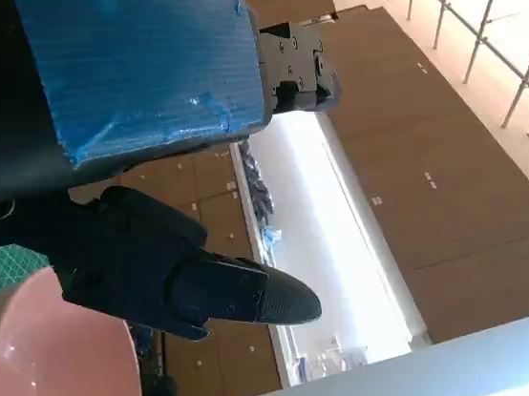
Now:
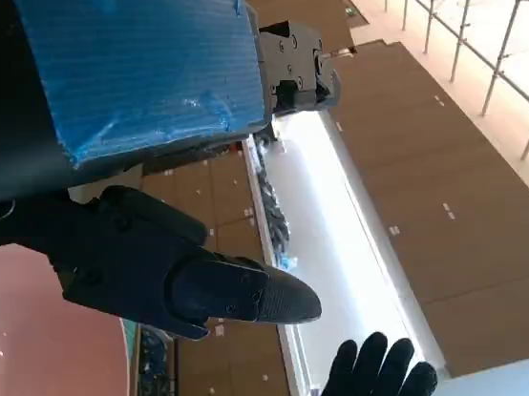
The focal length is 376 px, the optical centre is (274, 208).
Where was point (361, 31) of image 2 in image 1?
out of view
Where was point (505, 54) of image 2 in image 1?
[488, 20]
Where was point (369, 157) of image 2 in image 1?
[351, 128]
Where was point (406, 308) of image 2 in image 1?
[389, 277]
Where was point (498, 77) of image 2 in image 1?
[481, 44]
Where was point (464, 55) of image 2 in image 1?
[447, 21]
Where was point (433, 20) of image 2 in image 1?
out of view
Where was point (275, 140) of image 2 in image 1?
hidden
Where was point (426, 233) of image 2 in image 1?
[408, 203]
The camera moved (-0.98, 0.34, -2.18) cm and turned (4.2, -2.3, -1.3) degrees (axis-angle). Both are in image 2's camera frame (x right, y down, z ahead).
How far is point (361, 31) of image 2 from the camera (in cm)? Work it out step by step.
Same point in image 1: out of view, so can't triangulate
Estimated depth ≈ 396.1 cm
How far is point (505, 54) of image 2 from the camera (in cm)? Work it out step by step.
Same point in image 1: (488, 20)
Lens distortion: small
Corrected for the turn = (488, 20) rotated by (-4.2, 2.3, 1.3) degrees = (505, 54)
Disparity in x = 505 - 505 = 0 px, too small to triangulate
Estimated depth ≈ 305.5 cm
